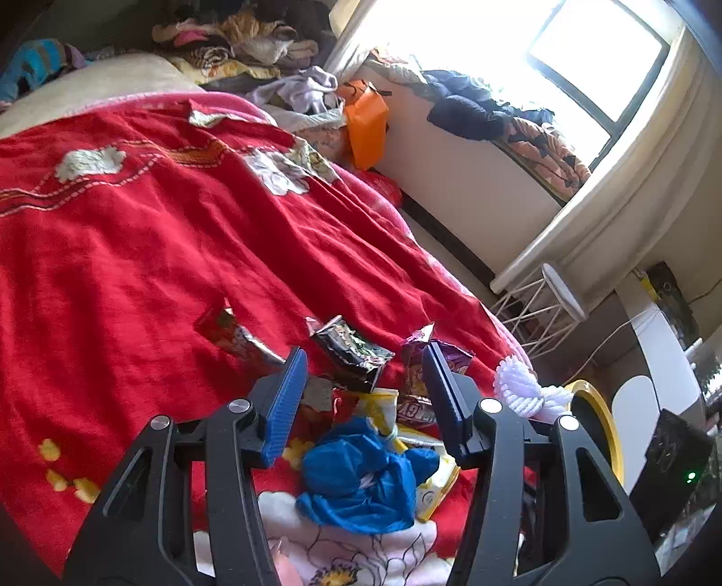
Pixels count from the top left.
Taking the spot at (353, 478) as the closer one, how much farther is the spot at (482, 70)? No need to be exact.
119 cm

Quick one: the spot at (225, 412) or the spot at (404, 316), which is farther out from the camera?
The spot at (404, 316)

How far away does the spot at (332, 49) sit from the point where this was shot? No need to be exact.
117 cm

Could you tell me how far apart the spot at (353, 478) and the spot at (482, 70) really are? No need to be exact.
212 cm

